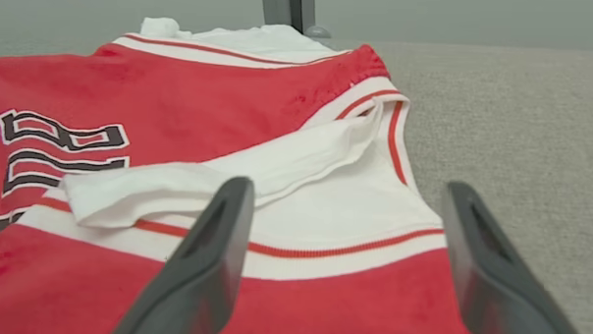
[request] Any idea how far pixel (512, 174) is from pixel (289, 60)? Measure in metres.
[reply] 0.156 meters
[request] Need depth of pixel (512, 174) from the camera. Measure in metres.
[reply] 0.212 meters
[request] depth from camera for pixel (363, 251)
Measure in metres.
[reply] 0.163 meters
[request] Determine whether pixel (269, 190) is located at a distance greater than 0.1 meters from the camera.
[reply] yes
